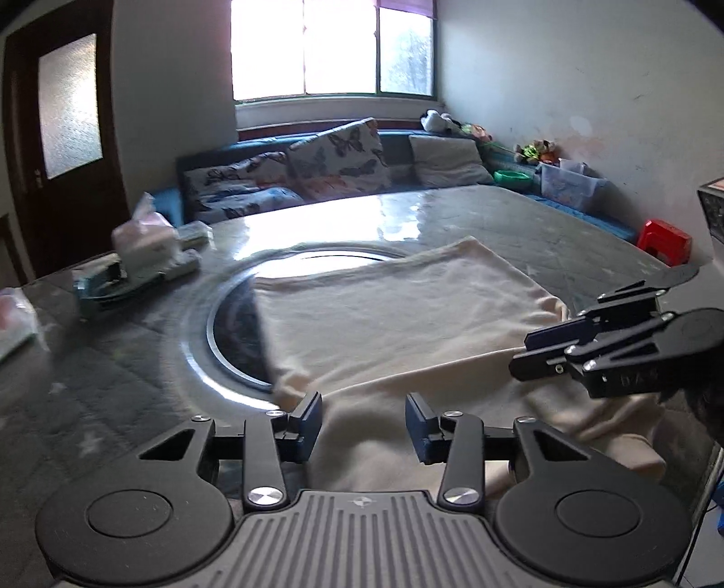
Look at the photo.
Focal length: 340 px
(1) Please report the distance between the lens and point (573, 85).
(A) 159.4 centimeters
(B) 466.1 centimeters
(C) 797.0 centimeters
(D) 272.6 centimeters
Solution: A
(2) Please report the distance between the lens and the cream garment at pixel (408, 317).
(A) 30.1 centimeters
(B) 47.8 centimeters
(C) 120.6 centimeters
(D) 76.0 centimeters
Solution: A
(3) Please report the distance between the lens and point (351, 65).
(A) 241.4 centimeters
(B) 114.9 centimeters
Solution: A
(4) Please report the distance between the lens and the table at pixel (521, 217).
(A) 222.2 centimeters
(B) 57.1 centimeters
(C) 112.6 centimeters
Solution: B
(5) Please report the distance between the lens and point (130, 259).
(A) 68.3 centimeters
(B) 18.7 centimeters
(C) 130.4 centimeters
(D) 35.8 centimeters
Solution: D
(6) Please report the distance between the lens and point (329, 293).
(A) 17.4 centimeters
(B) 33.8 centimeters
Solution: B
